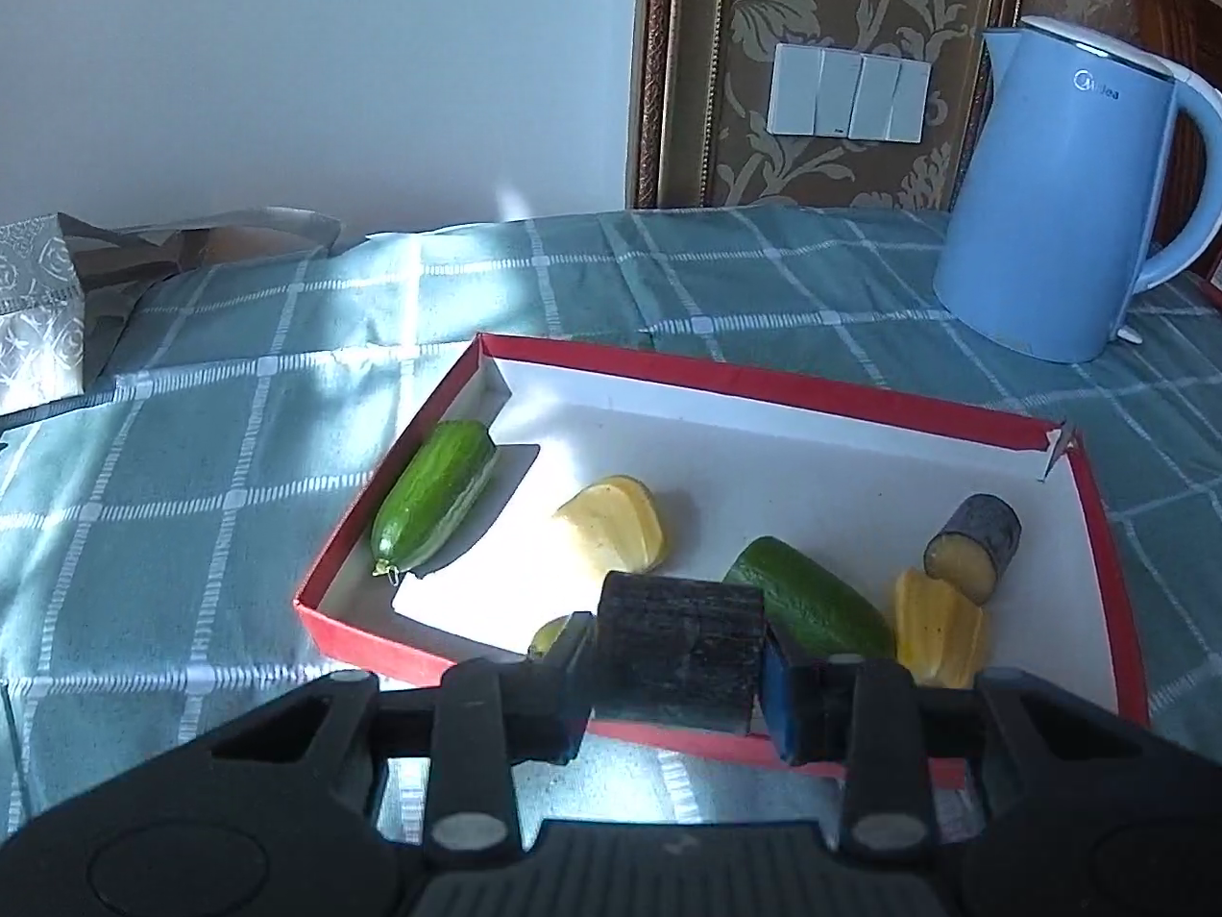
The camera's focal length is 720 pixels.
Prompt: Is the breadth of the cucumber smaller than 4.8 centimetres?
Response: Yes

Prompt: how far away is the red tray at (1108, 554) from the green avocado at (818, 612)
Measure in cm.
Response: 14.1

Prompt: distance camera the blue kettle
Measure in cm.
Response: 40.5

